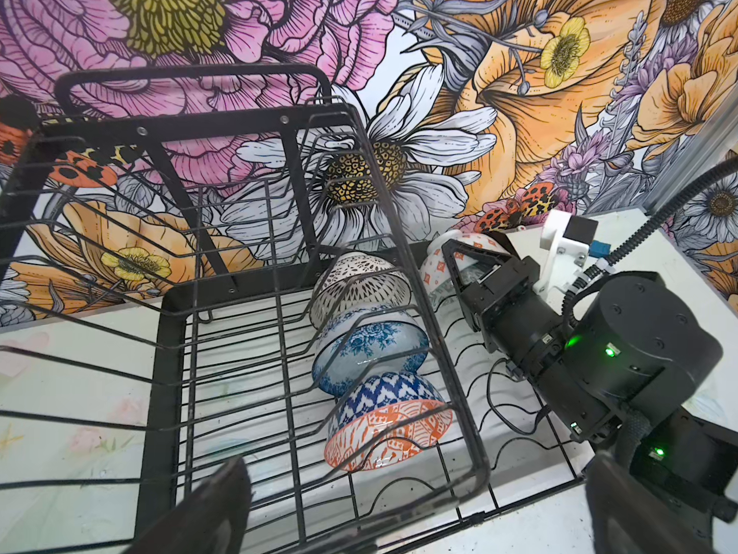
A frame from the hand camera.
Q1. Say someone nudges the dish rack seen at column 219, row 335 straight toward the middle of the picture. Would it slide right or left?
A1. Right.

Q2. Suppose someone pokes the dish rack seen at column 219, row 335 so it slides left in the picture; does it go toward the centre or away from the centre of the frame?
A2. Away from the centre.

